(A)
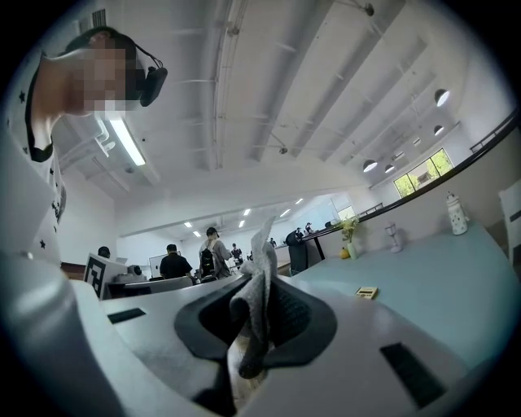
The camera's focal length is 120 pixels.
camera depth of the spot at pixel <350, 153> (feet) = 14
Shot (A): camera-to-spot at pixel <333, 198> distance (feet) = 17
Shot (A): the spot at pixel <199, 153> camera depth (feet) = 9
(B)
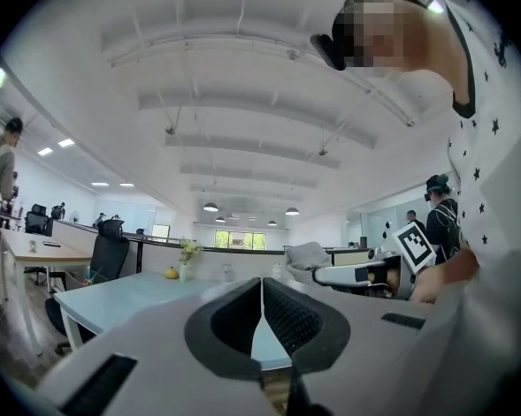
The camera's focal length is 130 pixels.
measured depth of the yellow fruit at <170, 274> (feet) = 3
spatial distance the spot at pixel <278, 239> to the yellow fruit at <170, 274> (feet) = 19
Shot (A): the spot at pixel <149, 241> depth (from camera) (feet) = 10
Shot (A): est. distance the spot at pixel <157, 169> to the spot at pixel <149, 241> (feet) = 8
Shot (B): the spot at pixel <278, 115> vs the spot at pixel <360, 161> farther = spot at pixel <360, 161>
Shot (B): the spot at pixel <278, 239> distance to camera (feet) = 21
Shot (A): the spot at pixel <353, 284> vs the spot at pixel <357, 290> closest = spot at pixel <357, 290>
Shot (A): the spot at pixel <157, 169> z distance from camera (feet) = 8
